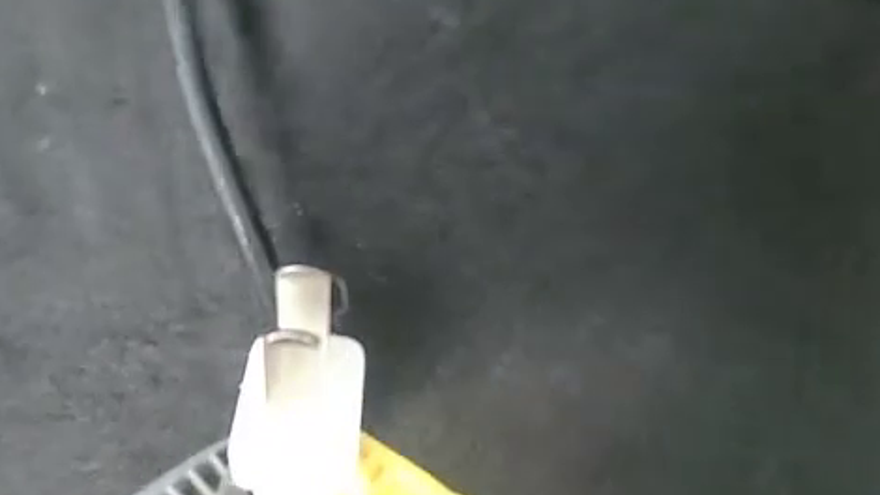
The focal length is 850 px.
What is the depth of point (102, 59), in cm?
10.9
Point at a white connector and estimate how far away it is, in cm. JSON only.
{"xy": [296, 424], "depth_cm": 11.0}
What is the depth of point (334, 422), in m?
0.112
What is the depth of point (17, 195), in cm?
11.9
